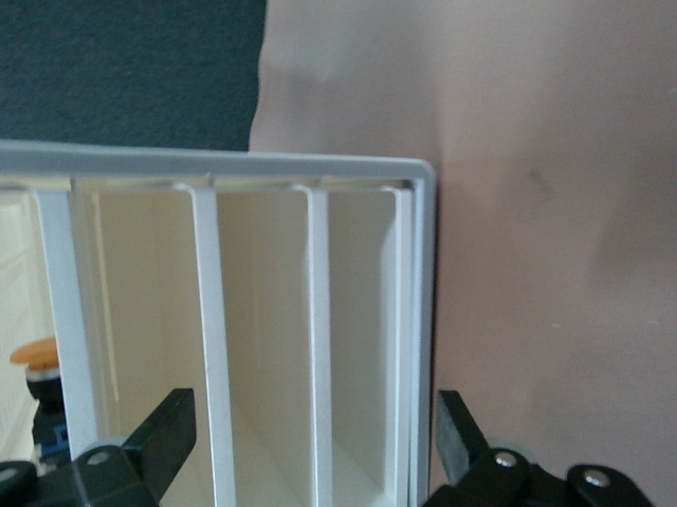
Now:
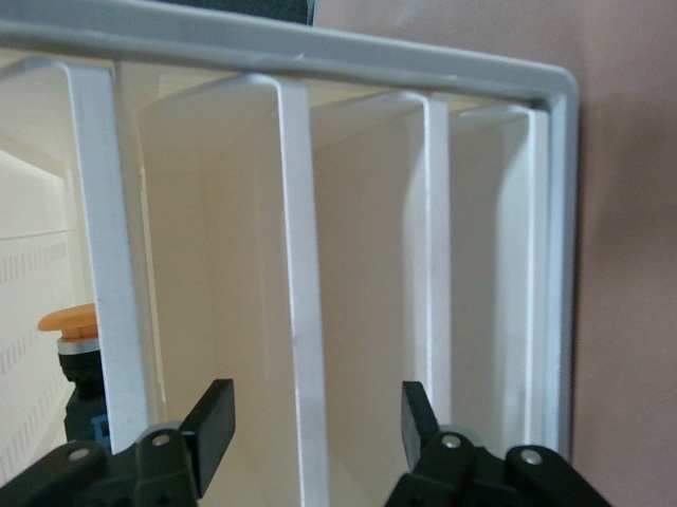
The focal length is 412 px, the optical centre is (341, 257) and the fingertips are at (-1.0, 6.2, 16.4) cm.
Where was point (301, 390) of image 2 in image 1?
[211, 405]
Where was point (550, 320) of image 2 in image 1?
[413, 344]
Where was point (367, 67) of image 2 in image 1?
[261, 174]
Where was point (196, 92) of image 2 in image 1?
[136, 187]
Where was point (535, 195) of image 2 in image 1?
[401, 252]
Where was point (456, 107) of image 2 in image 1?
[338, 188]
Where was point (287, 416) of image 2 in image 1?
[205, 422]
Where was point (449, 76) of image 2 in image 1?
[326, 175]
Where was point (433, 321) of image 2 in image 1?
[316, 350]
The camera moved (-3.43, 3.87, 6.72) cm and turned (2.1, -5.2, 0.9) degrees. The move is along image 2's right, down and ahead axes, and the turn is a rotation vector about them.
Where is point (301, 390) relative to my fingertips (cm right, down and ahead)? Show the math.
Same point in image 1: (211, 405)
Lens distortion: small
Without the rotation = (211, 405) rotated by (-2.1, 5.2, -0.9) degrees = (252, 420)
Disparity in x = 252 - 301 = -49 px
Pixels from centre = 252 - 341 = -89 px
Depth = (focal length * move right - pixels from centre * move ahead) / disparity = (412 * (-3.43) - (-89) * 6.72) / (-49) = (-1413.16 - (-598.08)) / (-49) = -815.08 / (-49) = 16.6 cm
Right of the camera = (x - centre x) * depth / focal length = (301 - 341) * 16.6 / 412 = -1.6 cm
Down from the camera = (y - centre y) * depth / focal length = (390 - 257) * 16.6 / 412 = 5.4 cm
From the fingertips = (right, down, depth) - fingertips = (-1.6, 5.4, 16.6) - (-1.0, 6.2, 16.4) = (-0.6, -0.8, 0.2) cm
If I closed now, would that point be between the fingertips? yes
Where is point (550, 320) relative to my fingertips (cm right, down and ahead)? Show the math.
Same point in image 1: (413, 344)
Lens distortion: small
Without the rotation = (413, 344) rotated by (-2.1, 5.2, -0.9) degrees = (455, 360)
Disparity in x = 455 - 550 = -95 px
Pixels from centre = 455 - 341 = 114 px
Depth = (focal length * move right - pixels from centre * move ahead) / disparity = (412 * (-3.43) - 114 * 6.72) / (-95) = (-1413.16 - 766.08) / (-95) = -2179.24 / (-95) = 22.9 cm
Right of the camera = (x - centre x) * depth / focal length = (550 - 341) * 22.9 / 412 = 11.6 cm
Down from the camera = (y - centre y) * depth / focal length = (320 - 257) * 22.9 / 412 = 3.5 cm
From the fingertips = (right, down, depth) - fingertips = (11.6, 3.5, 22.9) - (-1.0, 6.2, 16.4) = (12.6, -2.7, 6.5) cm
If I closed now, would that point be between the fingertips? no
